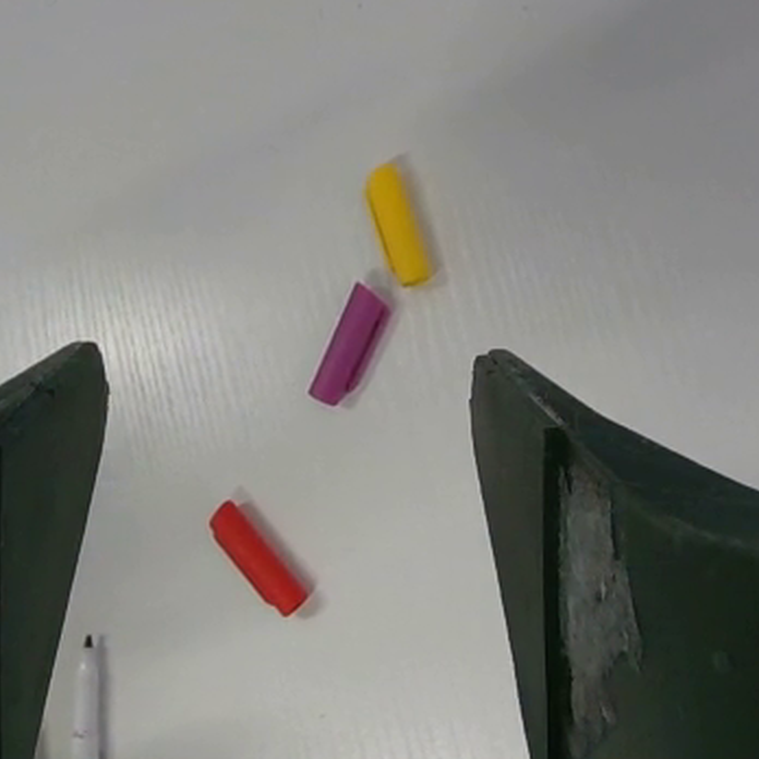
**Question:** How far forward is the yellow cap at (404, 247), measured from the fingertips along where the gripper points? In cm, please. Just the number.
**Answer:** 11

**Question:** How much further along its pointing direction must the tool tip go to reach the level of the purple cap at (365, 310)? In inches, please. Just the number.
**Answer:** 3

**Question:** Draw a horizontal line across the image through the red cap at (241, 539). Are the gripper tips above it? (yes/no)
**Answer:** yes

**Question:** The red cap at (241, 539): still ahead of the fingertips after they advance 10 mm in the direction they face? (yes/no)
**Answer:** yes

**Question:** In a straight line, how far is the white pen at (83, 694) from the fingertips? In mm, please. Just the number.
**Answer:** 220

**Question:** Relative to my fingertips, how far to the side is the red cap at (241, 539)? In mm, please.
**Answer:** left 24

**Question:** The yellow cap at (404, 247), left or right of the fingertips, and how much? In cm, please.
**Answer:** right 3

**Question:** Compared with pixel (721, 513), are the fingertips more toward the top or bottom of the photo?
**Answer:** top

